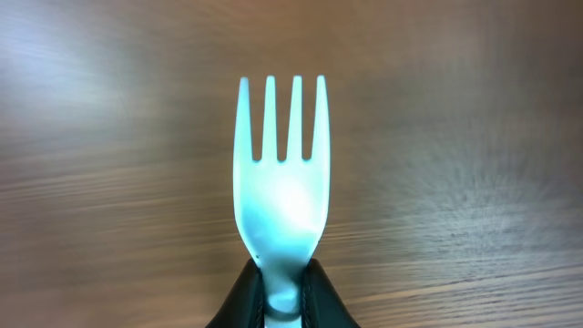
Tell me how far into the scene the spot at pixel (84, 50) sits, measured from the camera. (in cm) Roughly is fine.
14
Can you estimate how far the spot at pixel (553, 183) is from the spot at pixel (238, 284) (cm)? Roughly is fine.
18
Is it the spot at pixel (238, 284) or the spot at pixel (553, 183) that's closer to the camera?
spot at pixel (238, 284)
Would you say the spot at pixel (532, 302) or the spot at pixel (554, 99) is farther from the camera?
spot at pixel (532, 302)
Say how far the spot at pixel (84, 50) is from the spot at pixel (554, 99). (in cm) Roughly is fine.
23
